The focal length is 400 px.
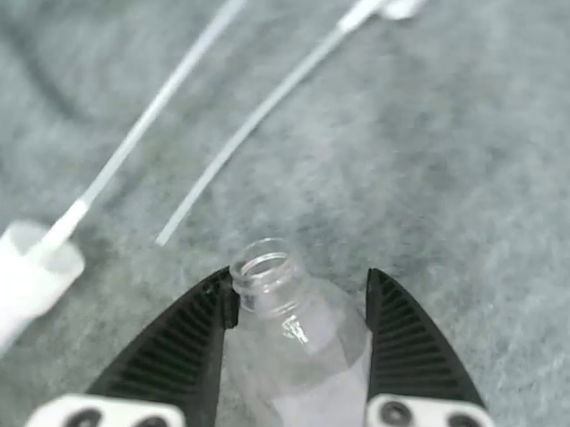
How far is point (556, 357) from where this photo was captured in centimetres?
20.1

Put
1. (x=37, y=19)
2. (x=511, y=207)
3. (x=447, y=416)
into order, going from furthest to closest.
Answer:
(x=511, y=207), (x=37, y=19), (x=447, y=416)

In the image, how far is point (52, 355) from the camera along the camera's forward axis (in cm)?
14.4

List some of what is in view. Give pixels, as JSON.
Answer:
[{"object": "bottle", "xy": [294, 334]}]

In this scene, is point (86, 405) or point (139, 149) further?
point (139, 149)

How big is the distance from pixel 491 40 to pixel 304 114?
0.084 m

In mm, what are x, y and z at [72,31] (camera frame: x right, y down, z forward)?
(-66, -57, 128)

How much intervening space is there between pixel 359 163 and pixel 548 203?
9.5 cm

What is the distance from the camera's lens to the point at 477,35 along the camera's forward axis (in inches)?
6.31

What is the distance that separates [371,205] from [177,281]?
0.081 meters

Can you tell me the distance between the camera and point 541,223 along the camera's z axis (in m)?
0.185

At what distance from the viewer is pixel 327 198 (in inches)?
6.23

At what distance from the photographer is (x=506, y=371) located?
19.5 cm

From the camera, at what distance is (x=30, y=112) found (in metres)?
0.129

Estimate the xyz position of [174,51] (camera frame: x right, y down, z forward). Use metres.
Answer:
(-0.037, -0.054, 0.136)

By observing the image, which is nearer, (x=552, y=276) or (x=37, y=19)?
(x=37, y=19)

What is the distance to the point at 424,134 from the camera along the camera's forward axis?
0.163m
